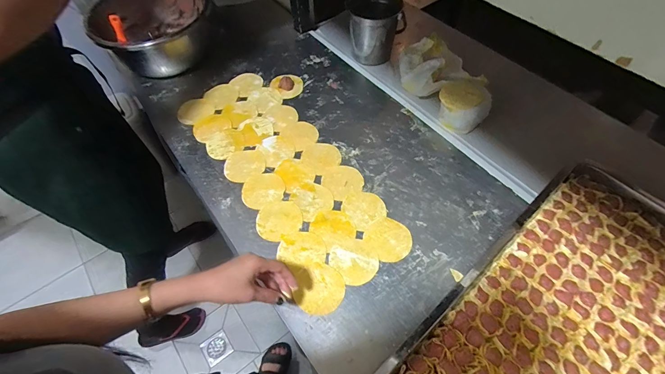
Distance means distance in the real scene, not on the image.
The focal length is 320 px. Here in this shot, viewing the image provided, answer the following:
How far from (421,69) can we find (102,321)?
73.0 centimetres

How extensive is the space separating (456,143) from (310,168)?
0.33 metres

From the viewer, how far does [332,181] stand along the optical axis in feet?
2.11

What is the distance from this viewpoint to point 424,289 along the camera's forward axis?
52.5cm

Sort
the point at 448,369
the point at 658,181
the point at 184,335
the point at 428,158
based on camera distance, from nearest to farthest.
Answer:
the point at 448,369 → the point at 428,158 → the point at 184,335 → the point at 658,181

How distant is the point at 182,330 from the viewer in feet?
4.05

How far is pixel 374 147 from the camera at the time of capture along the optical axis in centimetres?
68.8

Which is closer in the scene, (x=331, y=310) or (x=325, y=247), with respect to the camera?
(x=331, y=310)

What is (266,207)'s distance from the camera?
61.8 centimetres

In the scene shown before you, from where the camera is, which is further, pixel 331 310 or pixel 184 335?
pixel 184 335

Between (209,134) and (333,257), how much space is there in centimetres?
39.7

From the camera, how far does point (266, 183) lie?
2.117 feet

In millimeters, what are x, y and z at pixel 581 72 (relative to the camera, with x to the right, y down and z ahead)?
(1577, -725, 2033)

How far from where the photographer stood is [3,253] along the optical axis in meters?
1.47

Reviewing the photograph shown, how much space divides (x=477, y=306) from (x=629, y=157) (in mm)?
2182

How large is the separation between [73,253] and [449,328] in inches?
67.66

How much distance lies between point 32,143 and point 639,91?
284.6 centimetres

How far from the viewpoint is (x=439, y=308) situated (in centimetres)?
46.2

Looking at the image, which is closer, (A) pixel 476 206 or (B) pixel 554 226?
(B) pixel 554 226

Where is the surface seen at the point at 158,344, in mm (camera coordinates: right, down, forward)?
(-648, 586, 1199)

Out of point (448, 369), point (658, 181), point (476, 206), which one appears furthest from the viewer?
point (658, 181)

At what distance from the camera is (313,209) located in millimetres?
613

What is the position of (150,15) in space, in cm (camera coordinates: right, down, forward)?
(-49.9, -47.1, 88.3)
